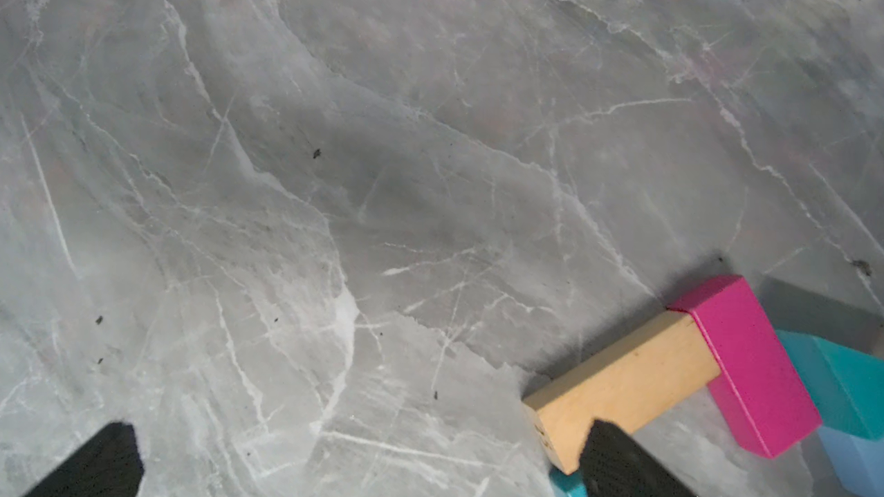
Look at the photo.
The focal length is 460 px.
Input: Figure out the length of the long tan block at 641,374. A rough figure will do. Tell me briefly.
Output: 77 millimetres, roughly.
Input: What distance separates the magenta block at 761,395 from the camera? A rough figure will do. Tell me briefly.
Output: That's 184 millimetres.
